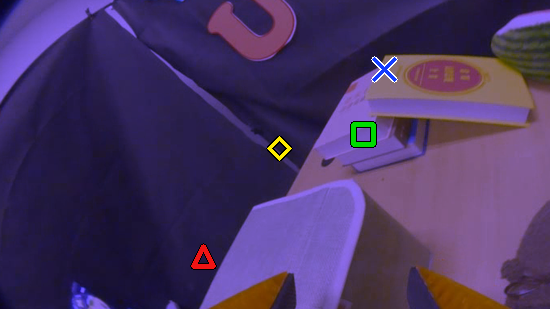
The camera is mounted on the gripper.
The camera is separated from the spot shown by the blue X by 45 cm.
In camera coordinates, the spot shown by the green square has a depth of 44 cm.
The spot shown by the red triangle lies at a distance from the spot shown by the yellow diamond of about 62 cm.
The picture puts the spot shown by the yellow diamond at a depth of 116 cm.
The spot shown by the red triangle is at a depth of 97 cm.
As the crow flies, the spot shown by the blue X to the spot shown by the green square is 16 cm.
